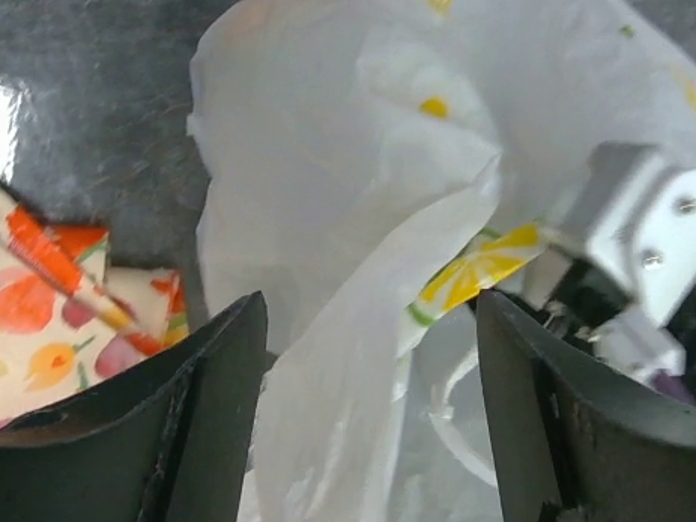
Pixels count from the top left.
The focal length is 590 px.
The picture puts the surface at (54, 366) at a depth of 28.7 cm.
Measured from the camera, the surface at (63, 77) is 27.6 cm away.
Of the pair the surface at (451, 164) and the surface at (155, 315), the one farther out is the surface at (155, 315).
The depth at the surface at (143, 229) is 31.0 cm.
The range from the camera to the surface at (463, 515) is 47.0 cm.
